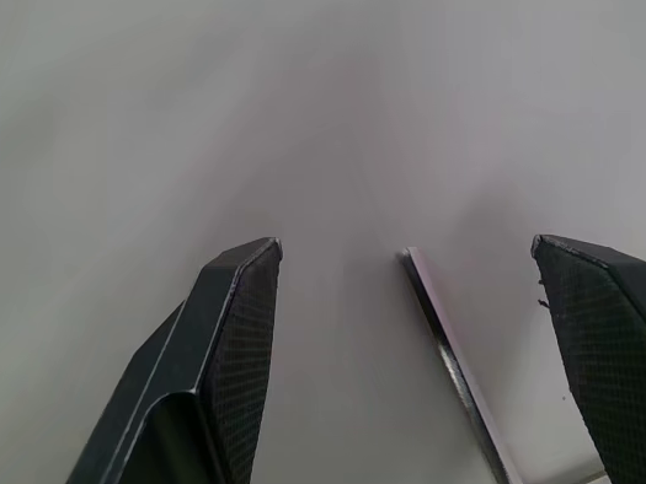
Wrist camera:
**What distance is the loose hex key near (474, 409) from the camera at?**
about 112 millimetres

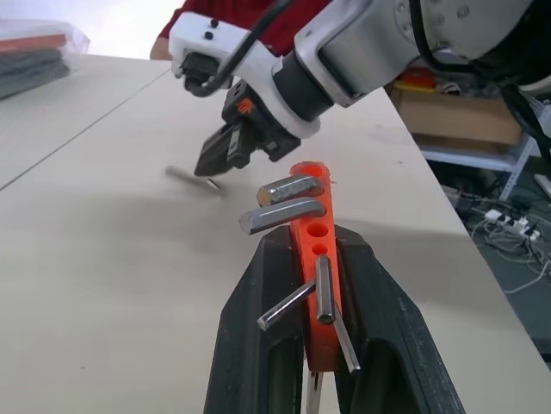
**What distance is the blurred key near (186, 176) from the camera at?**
about 305 millimetres

